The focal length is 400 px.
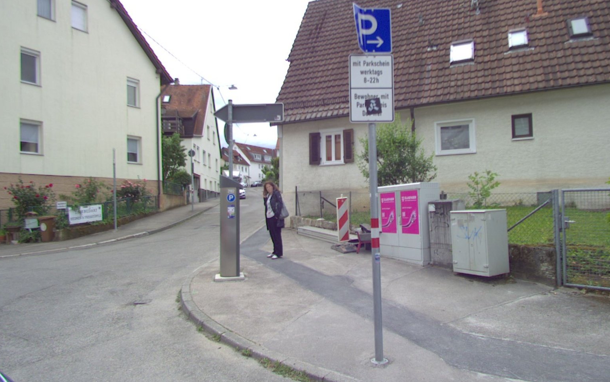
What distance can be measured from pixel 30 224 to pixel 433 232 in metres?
14.6

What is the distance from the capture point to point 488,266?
597 cm

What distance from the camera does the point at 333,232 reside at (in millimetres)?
11473

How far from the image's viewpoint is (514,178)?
1149 centimetres

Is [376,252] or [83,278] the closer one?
[83,278]

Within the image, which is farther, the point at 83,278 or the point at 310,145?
the point at 310,145

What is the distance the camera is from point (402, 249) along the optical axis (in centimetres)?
782

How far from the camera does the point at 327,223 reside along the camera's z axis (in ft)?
38.7

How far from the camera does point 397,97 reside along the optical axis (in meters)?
3.70

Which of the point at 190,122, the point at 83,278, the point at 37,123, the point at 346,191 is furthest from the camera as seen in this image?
the point at 190,122

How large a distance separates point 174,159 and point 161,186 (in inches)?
241

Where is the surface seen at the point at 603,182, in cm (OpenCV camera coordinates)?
(824, -25, 1046)

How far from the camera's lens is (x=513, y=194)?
1141cm

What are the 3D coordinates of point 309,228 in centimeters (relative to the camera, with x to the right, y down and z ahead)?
(17, 118, 1295)

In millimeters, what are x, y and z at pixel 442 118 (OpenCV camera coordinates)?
(4397, -2234, 12431)

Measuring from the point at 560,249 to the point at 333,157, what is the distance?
9044 millimetres

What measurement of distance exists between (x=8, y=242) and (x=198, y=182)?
23.5m

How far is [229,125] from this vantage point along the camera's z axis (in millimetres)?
7712

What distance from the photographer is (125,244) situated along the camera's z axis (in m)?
14.1

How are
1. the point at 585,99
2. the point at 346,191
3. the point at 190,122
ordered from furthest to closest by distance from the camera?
the point at 190,122
the point at 346,191
the point at 585,99

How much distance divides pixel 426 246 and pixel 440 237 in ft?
1.11

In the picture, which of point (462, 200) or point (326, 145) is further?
point (326, 145)

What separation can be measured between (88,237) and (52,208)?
2344 millimetres
